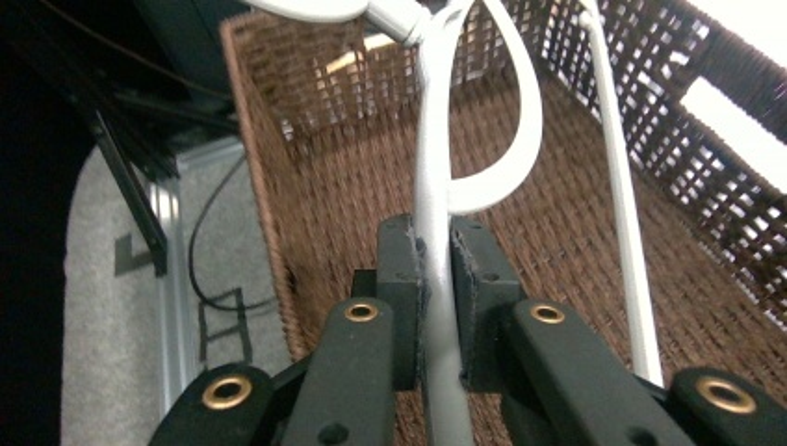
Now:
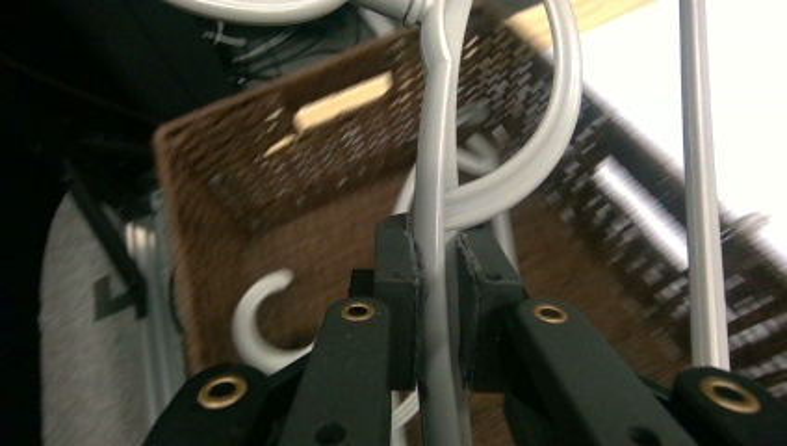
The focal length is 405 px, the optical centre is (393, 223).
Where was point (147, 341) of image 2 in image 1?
[165, 299]
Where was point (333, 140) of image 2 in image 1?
[395, 66]
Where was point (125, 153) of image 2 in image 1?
[156, 112]
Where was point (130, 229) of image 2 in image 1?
[154, 191]
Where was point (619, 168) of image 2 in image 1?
[711, 88]
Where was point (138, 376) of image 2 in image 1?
[154, 332]
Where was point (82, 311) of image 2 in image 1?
[103, 265]
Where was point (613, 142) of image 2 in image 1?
[713, 56]
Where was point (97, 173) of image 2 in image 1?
[128, 130]
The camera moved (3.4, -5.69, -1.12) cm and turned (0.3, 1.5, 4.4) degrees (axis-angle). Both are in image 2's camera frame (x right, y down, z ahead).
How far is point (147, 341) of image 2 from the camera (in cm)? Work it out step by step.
Match in image 1: (165, 299)
Lens distortion: small
Corrected for the turn = (165, 299) rotated by (-0.3, -1.5, -4.4) degrees = (157, 320)
Shift in y = 320 − 341 = -21 px
Pixels from centre = 320 − 223 = 97 px
Depth = (focal length × move down − pixels from centre × move ahead) ÷ shift = (405 × (-5.69) − 97 × (-1.12)) ÷ (-21) = (-2304.45 − (-108.64)) ÷ (-21) = -2195.81 ÷ (-21) = 104.6 cm
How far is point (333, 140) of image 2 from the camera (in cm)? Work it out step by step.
Match in image 1: (395, 66)
Lens distortion: small
Corrected for the turn = (395, 66) rotated by (-0.3, -1.5, -4.4) degrees = (372, 69)
Shift in y = 69 − 140 = -71 px
Pixels from centre = 69 − 223 = -154 px
Depth = (focal length × move down − pixels from centre × move ahead) ÷ shift = (405 × (-5.69) − (-154) × (-1.12)) ÷ (-71) = (-2304.45 − 172.48) ÷ (-71) = -2476.93 ÷ (-71) = 34.9 cm
